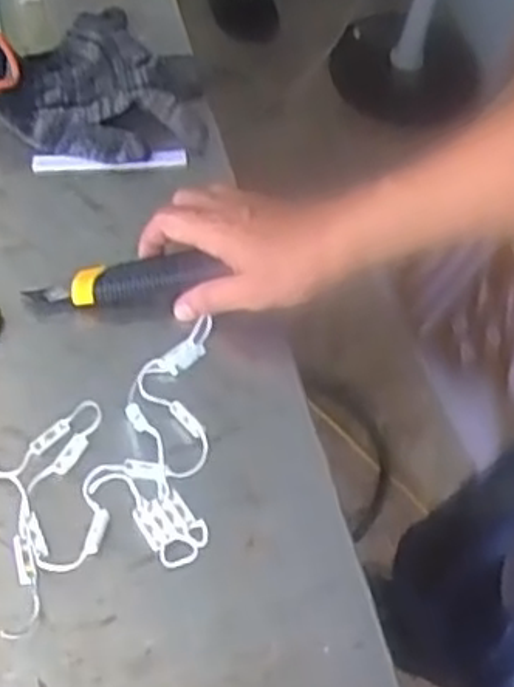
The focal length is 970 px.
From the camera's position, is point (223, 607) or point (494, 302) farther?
point (494, 302)

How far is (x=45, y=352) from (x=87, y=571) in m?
0.15

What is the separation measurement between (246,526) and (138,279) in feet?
0.58

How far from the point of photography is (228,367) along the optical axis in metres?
0.62

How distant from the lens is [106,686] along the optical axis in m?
0.51

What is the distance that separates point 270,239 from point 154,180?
15.9cm

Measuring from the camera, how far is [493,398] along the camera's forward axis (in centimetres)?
127.4

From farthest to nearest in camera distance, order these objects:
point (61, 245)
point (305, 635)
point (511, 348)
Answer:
point (511, 348) → point (61, 245) → point (305, 635)

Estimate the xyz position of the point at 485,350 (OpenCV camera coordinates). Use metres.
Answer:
(0.298, 0.010, 1.273)

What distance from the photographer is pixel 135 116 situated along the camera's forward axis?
2.312ft

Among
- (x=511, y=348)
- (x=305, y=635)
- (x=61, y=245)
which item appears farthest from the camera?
(x=511, y=348)

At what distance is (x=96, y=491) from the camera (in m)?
0.56

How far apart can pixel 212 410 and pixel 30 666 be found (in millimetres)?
182

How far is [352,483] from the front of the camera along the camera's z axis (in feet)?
4.56

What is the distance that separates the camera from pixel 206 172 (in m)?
0.70

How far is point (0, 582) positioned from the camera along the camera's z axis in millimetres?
535

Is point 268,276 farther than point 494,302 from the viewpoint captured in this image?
No

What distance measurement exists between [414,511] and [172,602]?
0.89 metres

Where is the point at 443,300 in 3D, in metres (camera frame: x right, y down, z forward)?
(0.238, -0.054, 1.246)

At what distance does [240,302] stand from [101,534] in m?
0.17

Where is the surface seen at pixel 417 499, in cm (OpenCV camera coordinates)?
(22.8, 22.3, 138.0)

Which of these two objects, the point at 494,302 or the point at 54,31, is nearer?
the point at 54,31

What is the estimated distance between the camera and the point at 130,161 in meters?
0.70
